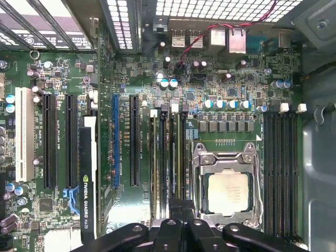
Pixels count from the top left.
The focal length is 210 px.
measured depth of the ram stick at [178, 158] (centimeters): 21
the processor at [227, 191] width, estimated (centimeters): 4
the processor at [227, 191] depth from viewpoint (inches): 8
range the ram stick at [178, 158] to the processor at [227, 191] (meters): 0.06
